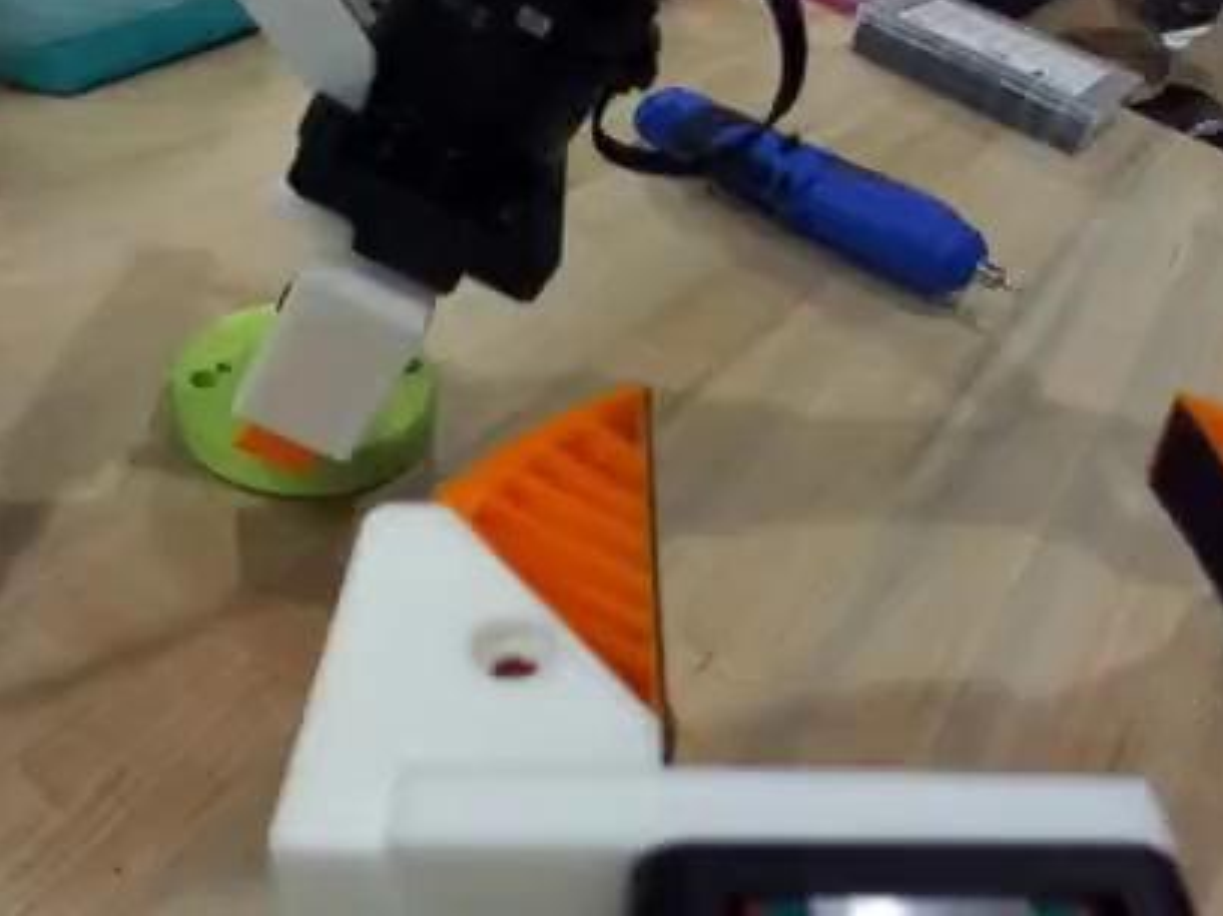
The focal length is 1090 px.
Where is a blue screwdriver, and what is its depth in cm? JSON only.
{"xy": [848, 208], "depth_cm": 55.6}
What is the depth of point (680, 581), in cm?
37.7
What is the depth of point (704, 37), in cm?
78.7
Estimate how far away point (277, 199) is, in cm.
50.1
